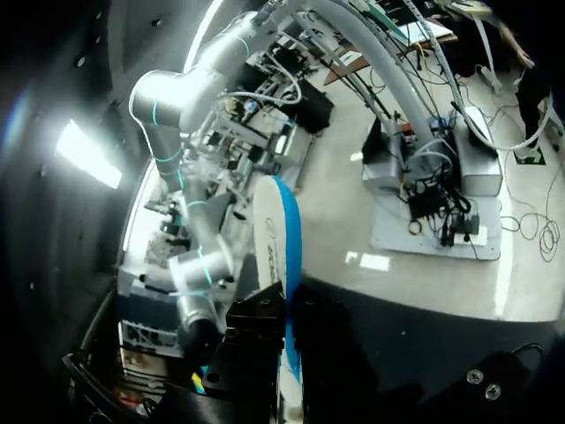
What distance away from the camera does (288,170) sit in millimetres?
2093

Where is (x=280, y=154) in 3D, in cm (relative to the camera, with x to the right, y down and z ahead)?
(-7.7, -65.0, 184.8)

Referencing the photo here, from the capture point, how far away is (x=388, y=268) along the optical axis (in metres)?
0.926

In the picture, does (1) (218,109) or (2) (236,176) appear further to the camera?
(2) (236,176)

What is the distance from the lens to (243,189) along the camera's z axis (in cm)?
316.2

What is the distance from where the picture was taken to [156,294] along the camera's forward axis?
139.3cm

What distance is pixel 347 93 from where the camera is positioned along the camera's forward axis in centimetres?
182.8

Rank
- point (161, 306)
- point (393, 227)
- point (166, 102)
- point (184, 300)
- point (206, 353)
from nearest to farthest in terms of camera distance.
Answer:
1. point (166, 102)
2. point (206, 353)
3. point (184, 300)
4. point (393, 227)
5. point (161, 306)

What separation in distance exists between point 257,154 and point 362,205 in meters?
1.596

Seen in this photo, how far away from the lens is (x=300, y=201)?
183.9 centimetres

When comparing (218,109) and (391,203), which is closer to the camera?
(391,203)

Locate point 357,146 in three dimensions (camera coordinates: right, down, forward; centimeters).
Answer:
(60.7, -61.5, 145.3)

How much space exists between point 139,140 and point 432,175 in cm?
522.9

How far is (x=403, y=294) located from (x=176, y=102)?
3.825 feet

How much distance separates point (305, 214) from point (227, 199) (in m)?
0.728

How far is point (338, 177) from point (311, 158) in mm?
545

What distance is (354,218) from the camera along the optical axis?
4.133 ft

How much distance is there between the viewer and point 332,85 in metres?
2.166

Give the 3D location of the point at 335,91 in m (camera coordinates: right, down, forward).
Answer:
(0.648, -1.696, 2.042)

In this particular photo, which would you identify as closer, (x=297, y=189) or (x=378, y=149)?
(x=378, y=149)

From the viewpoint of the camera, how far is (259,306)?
8.3 cm

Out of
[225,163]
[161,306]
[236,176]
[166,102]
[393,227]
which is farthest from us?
[225,163]

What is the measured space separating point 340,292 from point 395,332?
0.156 m
